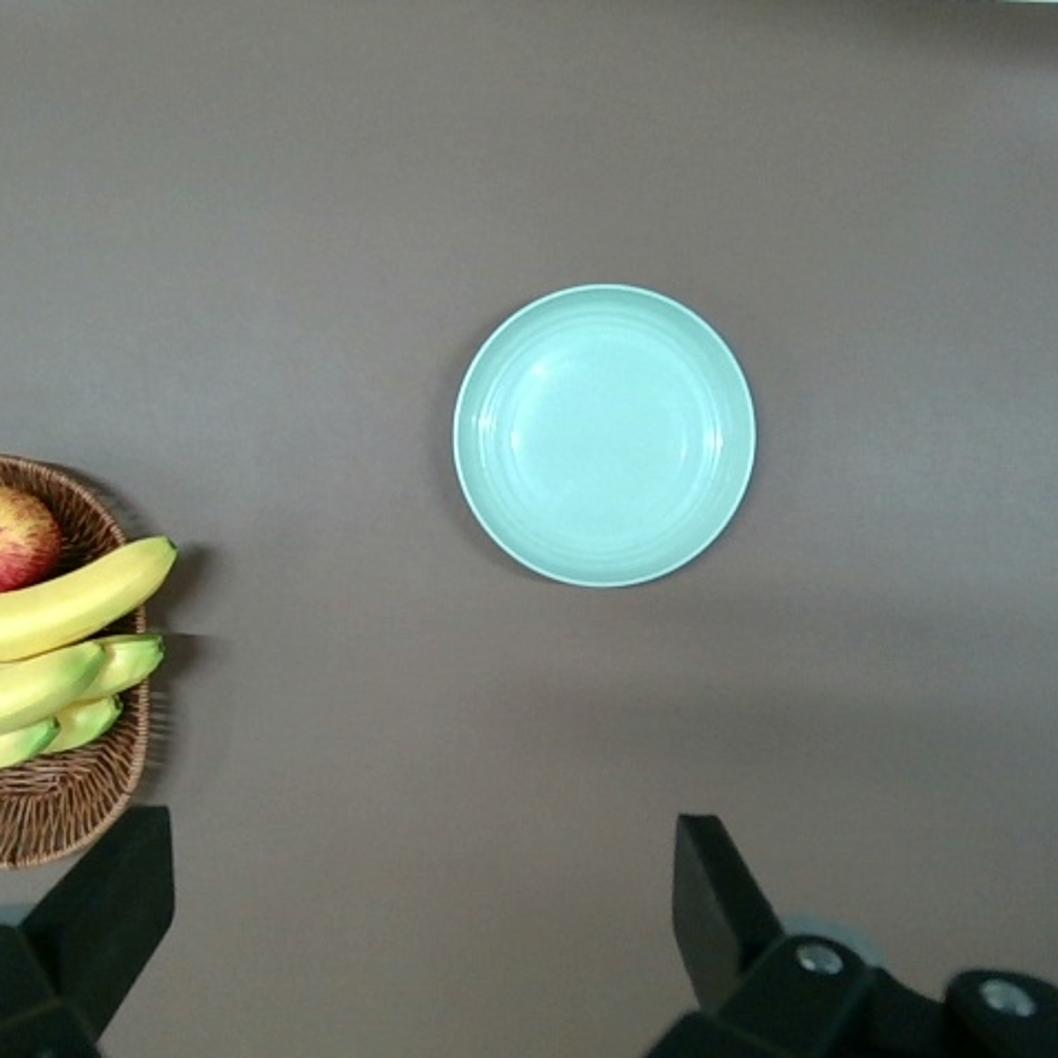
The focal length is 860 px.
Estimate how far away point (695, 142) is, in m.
0.577
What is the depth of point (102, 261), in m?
0.584
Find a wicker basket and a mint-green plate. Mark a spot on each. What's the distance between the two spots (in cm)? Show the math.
Wicker basket: pixel (34, 814), depth ≈ 58.9 cm
Mint-green plate: pixel (607, 419), depth ≈ 58.1 cm
Offset across the image ≈ 48.1 cm
Depth offset = 58.9 - 58.1 = 0.8 cm
Total distance = sqrt(offset across the image^2 + depth offset^2) = sqrt(48.1^2 + 0.8^2) = 48.1 cm
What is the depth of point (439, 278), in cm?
58.3
